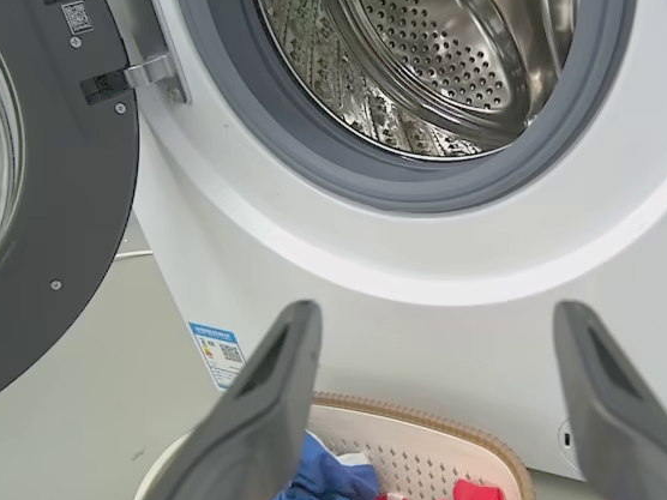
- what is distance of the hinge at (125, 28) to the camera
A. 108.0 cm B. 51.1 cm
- B.
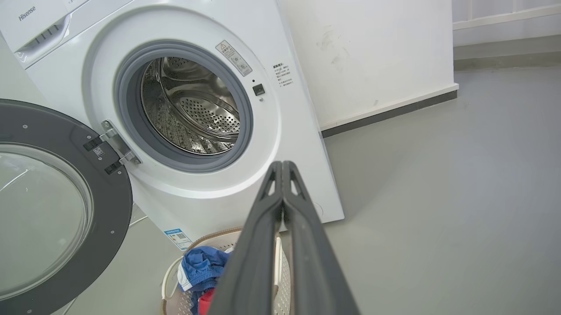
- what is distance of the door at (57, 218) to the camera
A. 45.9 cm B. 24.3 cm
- A.
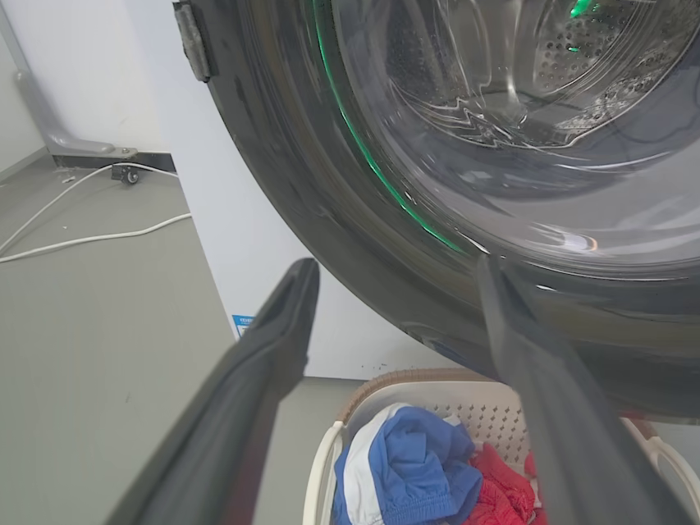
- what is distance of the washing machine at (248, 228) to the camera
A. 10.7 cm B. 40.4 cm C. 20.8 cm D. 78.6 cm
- B.
